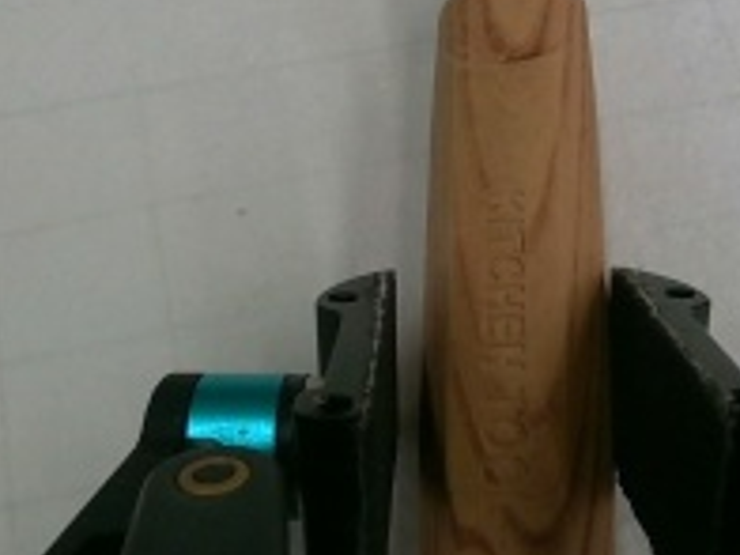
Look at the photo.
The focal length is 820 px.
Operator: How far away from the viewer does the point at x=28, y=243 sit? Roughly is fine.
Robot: 5 inches
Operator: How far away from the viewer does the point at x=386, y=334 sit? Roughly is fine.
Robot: 3 inches
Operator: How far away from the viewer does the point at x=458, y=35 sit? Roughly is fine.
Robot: 4 inches
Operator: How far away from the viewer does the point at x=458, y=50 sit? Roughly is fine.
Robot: 4 inches
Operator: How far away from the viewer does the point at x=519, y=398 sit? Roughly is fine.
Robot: 3 inches
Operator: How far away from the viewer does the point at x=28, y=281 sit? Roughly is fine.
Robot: 5 inches
